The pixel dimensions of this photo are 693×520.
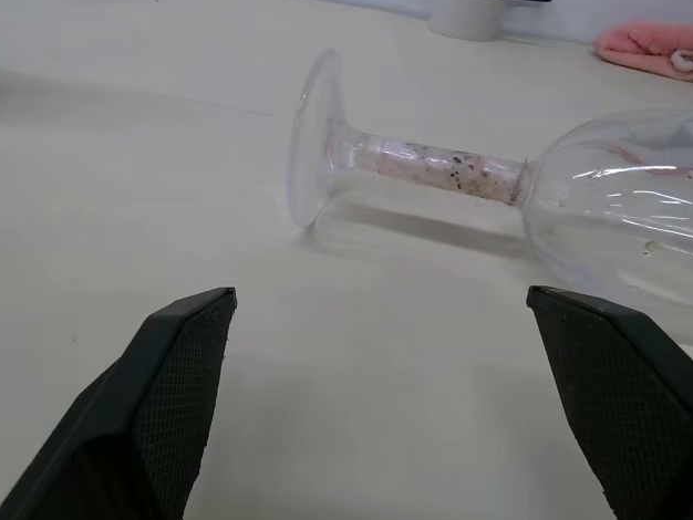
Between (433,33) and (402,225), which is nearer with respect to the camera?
(402,225)

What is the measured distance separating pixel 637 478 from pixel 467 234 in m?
0.13

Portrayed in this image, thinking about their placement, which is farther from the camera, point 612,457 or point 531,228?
point 531,228

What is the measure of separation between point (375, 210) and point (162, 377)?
146 millimetres

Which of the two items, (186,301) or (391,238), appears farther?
(391,238)

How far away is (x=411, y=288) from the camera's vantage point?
16.3 centimetres

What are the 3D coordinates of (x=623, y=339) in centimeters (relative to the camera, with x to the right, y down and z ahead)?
(4.5, 1.3, 7.1)

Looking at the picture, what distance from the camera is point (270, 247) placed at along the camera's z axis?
170mm

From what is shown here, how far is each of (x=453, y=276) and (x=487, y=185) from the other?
0.04m

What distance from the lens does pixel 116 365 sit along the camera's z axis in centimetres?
6.5

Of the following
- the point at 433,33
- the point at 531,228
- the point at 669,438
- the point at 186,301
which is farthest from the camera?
the point at 433,33

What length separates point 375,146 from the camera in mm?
188

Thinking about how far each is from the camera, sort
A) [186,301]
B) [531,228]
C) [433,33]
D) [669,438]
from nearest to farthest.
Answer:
1. [669,438]
2. [186,301]
3. [531,228]
4. [433,33]

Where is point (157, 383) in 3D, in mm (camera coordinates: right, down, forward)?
(-27, 18, 62)

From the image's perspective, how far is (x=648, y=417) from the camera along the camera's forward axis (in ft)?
0.21

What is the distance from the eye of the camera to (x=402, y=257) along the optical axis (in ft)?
0.58

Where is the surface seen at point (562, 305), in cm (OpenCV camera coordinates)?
(4.4, 0.9, 8.9)

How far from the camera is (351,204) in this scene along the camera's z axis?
7.91 inches

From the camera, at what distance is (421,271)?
172 mm

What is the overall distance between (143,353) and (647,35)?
641 mm

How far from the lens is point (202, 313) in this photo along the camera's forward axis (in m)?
0.08

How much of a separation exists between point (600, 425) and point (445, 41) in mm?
504
